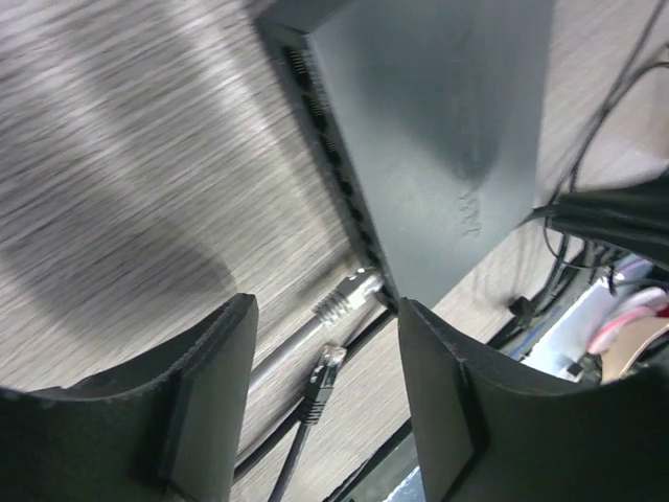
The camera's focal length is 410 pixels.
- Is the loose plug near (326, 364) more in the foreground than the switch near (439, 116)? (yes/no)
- No.
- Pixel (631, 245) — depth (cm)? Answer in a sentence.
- The depth of pixel (631, 245) is 16.0 cm.
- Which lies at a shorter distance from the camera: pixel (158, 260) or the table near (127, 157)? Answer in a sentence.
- Of pixel (158, 260) and the table near (127, 157), nearest the camera position is the table near (127, 157).
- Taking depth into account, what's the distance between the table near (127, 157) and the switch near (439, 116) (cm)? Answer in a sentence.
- The estimated distance from the switch near (439, 116) to the table near (127, 157) is 9.7 cm.
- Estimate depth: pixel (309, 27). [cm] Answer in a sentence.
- From the lens, pixel (309, 27) is about 9.5 cm away.
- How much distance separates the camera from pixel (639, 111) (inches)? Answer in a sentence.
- The z-distance from the camera to pixel (639, 111) is 13.3 in.
